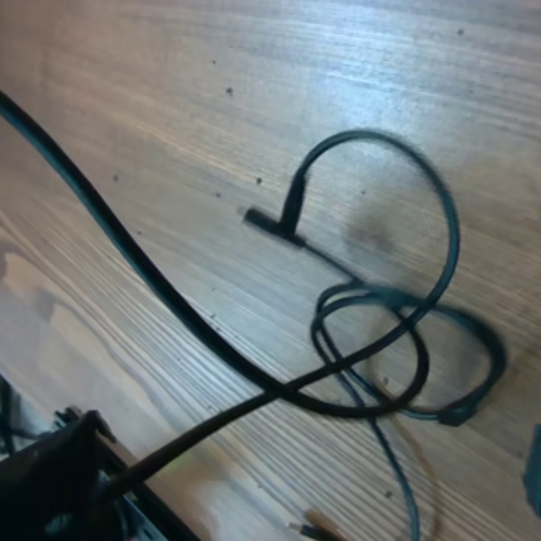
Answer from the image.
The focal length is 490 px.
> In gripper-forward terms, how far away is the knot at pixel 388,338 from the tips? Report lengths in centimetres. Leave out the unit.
22.1
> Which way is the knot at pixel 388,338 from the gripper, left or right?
right
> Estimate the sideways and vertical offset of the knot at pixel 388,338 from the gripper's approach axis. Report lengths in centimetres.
4.6 right / 11.6 down
